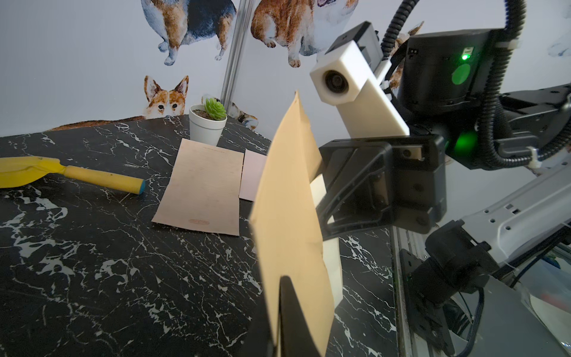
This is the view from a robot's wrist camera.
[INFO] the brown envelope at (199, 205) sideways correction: left 0.149 metres
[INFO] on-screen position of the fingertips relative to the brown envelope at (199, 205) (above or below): below
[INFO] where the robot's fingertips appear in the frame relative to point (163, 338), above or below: above
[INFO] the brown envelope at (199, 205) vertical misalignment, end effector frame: down 0.128 metres
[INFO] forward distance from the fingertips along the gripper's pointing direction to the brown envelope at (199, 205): 0.245 metres
